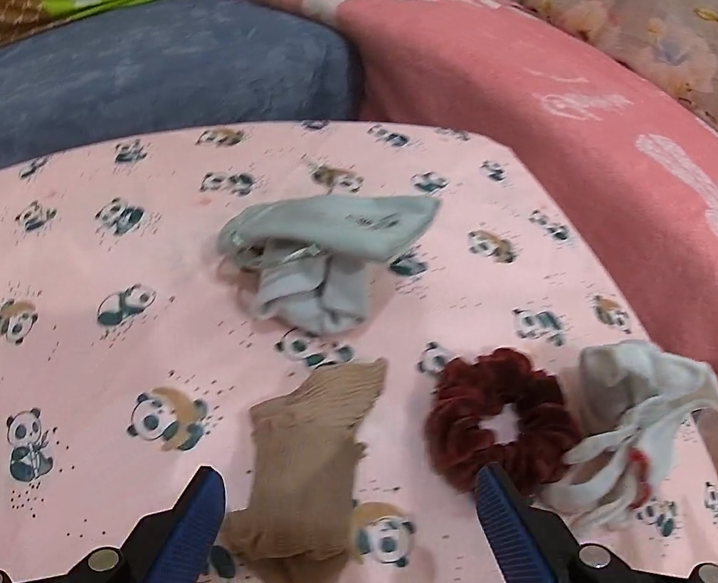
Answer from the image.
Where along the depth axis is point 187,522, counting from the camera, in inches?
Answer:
3.3 inches.
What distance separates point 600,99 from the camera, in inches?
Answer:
19.3 inches.
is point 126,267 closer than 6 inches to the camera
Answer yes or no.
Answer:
No.
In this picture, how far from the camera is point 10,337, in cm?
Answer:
17.8 centimetres.
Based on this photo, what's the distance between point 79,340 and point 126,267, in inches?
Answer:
2.0 inches.
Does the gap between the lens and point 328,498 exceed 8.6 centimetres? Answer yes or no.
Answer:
Yes.
